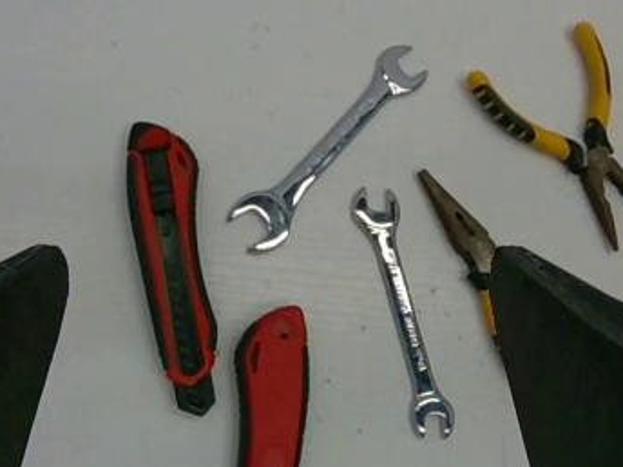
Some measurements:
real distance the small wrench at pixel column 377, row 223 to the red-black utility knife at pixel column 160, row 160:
5.2 in
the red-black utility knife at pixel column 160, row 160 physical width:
1.2 in
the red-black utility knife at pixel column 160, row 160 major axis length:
6.0 in
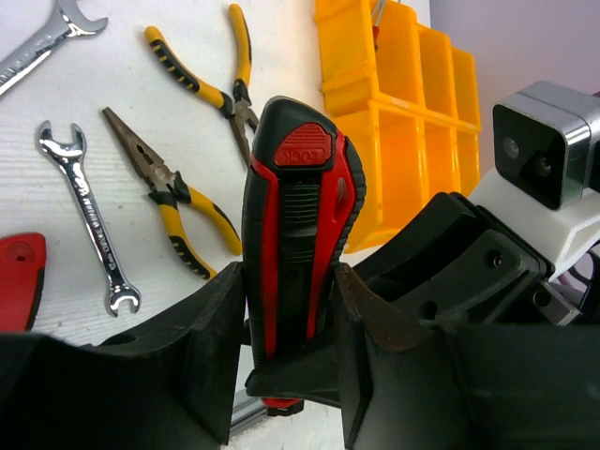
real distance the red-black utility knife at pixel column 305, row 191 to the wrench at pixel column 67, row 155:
8.6 in
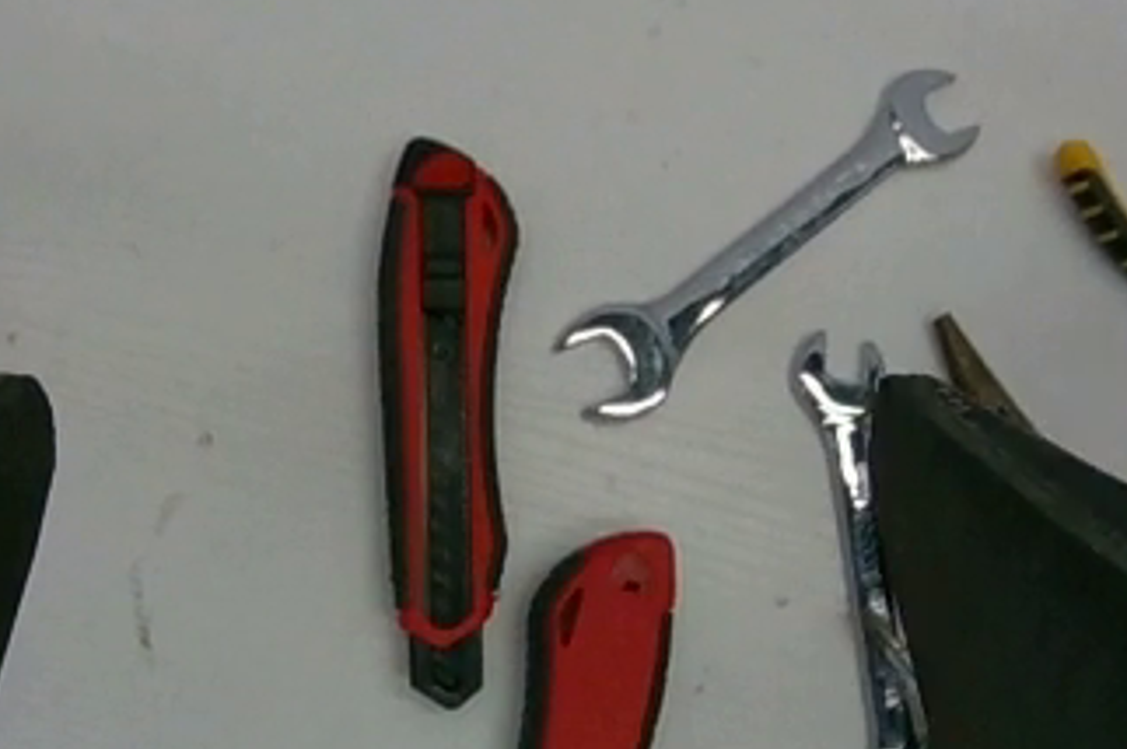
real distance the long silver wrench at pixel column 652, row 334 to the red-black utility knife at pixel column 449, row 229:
2.7 in
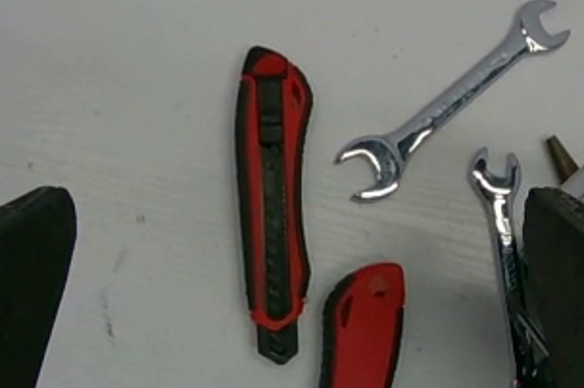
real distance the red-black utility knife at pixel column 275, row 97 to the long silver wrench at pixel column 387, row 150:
2.7 in
